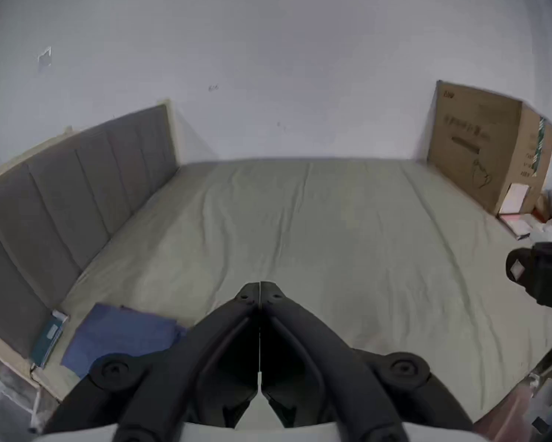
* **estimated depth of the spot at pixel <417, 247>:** 50.1 cm
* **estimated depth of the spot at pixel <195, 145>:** 105.0 cm
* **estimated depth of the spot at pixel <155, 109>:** 76.8 cm
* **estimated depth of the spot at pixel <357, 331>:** 34.4 cm
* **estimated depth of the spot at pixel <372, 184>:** 80.1 cm
